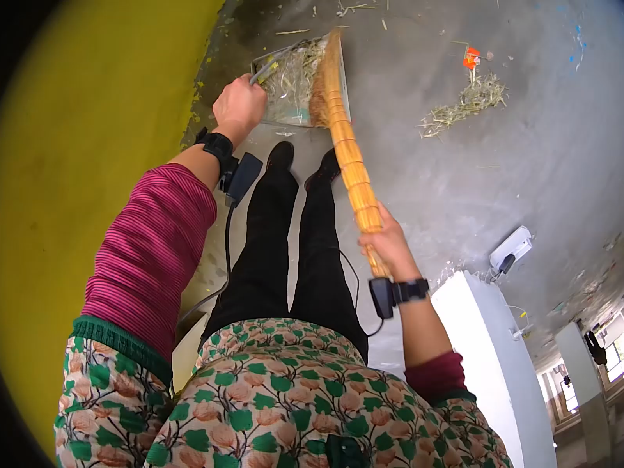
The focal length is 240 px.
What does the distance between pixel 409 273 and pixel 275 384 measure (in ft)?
0.888

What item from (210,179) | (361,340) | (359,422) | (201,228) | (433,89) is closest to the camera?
(359,422)

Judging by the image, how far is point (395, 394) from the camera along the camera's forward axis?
17.4 cm

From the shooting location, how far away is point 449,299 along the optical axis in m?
1.146

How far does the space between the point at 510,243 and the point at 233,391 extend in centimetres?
151.4

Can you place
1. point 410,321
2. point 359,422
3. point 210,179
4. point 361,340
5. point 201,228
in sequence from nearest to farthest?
point 359,422 → point 201,228 → point 210,179 → point 410,321 → point 361,340

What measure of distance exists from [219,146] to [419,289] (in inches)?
13.31

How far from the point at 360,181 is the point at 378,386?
0.352 metres

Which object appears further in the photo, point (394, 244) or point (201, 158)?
point (394, 244)

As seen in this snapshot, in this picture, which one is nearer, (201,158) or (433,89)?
(201,158)

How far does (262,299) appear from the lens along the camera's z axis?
0.459 meters

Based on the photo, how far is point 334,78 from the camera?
0.499 meters

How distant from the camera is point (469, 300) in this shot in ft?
3.313

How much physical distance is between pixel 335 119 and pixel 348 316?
451 millimetres

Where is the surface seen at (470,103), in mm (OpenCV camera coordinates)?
(591, -512, 672)

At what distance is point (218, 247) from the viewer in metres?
1.221

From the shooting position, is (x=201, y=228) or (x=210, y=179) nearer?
(x=201, y=228)

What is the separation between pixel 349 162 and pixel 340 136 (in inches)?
2.69

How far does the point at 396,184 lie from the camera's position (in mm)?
956

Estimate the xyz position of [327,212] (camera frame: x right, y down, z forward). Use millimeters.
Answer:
(50, -73, 804)

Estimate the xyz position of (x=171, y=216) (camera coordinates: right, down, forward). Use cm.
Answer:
(-12.0, -1.5, 17.8)

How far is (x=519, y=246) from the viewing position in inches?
41.56

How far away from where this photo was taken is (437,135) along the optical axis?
0.788 m
